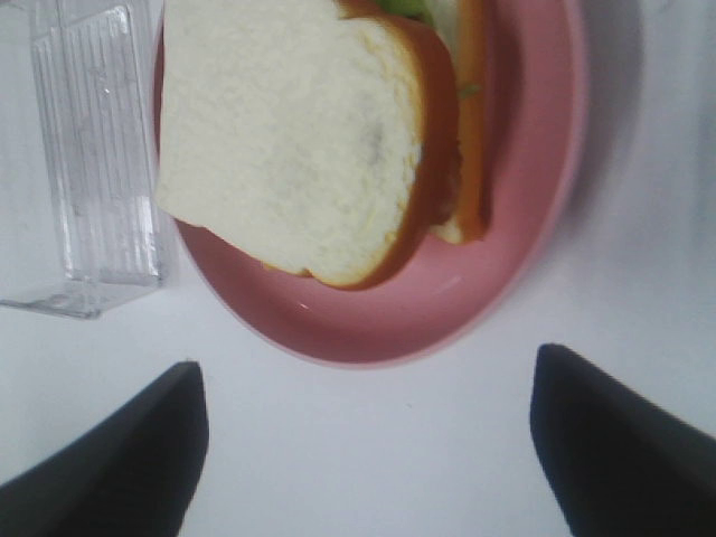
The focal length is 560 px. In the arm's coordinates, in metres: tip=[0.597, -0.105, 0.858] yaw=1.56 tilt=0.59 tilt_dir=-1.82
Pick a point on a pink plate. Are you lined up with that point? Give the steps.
Pink plate: pixel (445, 290)
Spot straight below the gripper: (538, 289)
Gap right in the picture: about -0.034 m
Gap up in the picture: about -0.003 m
Picture right, in the arm's axes = (cos(yaw), sin(yaw)) = (cos(1.56), sin(1.56)) = (0.011, 1.000)
Picture up, in the arm's axes = (-sin(yaw), cos(yaw)) = (-1.000, 0.011)
Move = gap right * picture right + gap up * picture up = -0.034 * (0.011, 1.000) + (-0.003) * (-1.000, 0.011) = (0.003, -0.034) m
New position = tip + move = (0.597, -0.105) + (0.003, -0.034) = (0.600, -0.139) m
Distance to move = sqrt(0.003^2 + (-0.034)^2) = 0.034 m
Lined up (within 0.02 m)? 0.034 >= 0.02, so no
